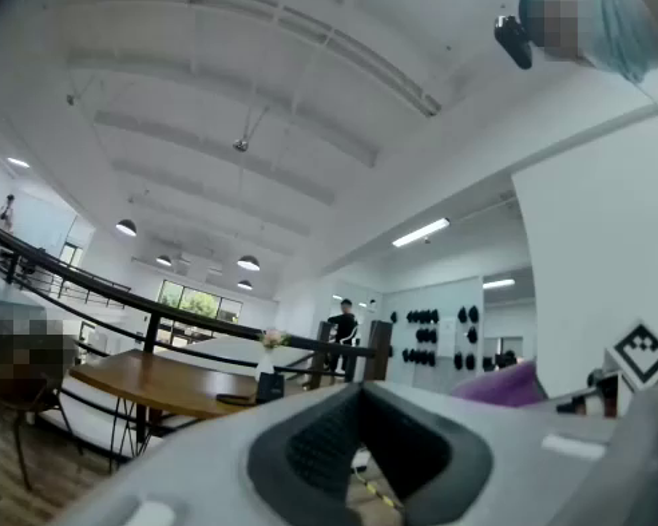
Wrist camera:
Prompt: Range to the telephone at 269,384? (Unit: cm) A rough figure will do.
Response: 94 centimetres.

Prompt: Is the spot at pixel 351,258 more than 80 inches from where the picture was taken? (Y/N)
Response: Y.

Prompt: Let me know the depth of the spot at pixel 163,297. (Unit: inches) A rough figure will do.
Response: 250 inches.

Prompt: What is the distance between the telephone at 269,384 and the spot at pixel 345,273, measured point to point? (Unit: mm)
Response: 4207 millimetres.

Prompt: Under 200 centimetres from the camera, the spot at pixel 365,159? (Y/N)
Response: N.

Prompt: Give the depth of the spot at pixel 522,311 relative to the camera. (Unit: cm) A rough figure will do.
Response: 449 centimetres.

